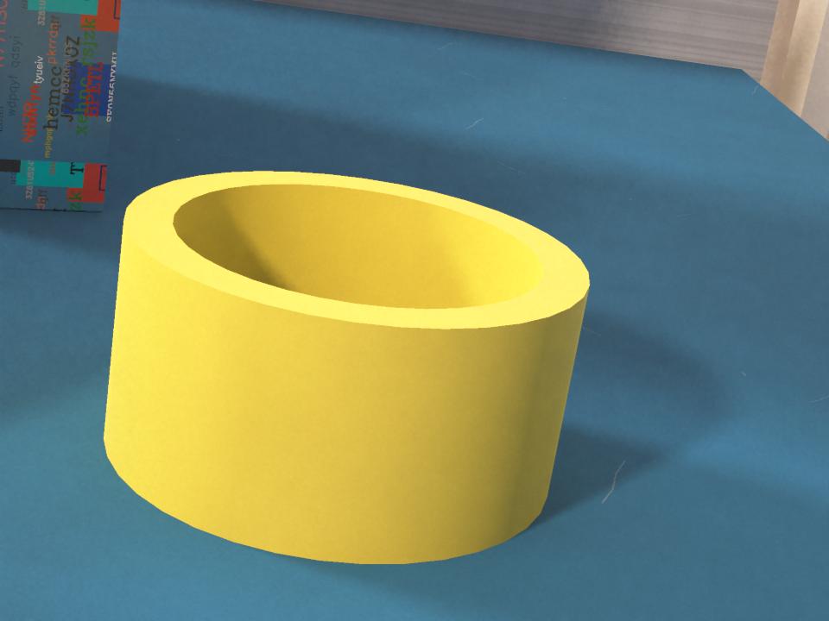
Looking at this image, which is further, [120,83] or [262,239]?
[120,83]

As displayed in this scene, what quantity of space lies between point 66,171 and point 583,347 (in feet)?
0.52

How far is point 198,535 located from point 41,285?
5.19 inches

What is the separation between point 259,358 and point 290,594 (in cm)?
4.3

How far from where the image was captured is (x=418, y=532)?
29.7cm

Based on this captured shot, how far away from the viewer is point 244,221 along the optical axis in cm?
35.1

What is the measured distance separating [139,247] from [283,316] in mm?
37

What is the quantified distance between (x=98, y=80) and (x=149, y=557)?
20.4 cm

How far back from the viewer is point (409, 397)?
0.935ft

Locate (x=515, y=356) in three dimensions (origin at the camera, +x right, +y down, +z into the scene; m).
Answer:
(0.019, 0.009, 0.293)

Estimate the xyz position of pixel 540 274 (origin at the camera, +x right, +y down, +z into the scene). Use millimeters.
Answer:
(26, -7, 327)

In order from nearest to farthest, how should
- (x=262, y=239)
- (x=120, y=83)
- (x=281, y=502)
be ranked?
(x=281, y=502) → (x=262, y=239) → (x=120, y=83)

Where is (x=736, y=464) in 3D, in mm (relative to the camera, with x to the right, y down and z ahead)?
(74, 36, 365)

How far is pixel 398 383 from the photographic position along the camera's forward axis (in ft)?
0.93

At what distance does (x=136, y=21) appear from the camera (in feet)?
2.45

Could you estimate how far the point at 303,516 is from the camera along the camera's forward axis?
29.2 centimetres

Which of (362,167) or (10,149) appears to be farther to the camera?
(362,167)

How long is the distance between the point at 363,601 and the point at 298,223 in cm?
10.6

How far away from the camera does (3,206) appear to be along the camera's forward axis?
0.46 metres

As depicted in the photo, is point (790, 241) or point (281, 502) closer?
point (281, 502)

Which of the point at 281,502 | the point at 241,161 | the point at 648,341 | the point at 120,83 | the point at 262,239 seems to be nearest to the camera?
the point at 281,502

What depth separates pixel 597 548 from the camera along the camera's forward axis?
31.6cm

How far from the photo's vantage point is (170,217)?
31.8 cm
